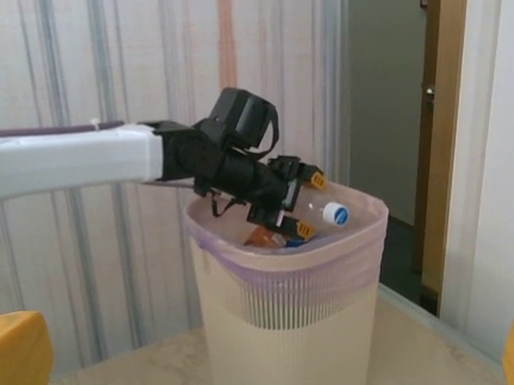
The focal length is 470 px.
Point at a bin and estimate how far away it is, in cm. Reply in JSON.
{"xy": [288, 311], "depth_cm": 55.8}
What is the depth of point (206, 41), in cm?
84.1
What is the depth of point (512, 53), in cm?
74.2
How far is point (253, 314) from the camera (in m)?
0.570
